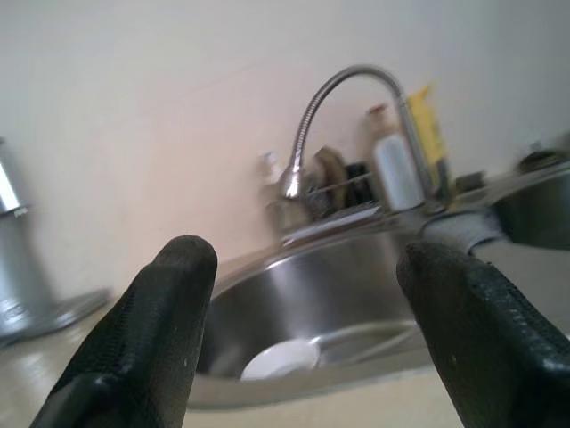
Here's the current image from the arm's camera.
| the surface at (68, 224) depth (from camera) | 80.9 centimeters |
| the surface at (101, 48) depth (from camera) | 79.1 centimeters |
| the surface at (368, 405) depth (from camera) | 21.3 centimeters |
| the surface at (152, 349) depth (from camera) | 6.0 centimeters |
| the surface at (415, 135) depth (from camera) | 55.8 centimeters |
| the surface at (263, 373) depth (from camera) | 53.8 centimeters |
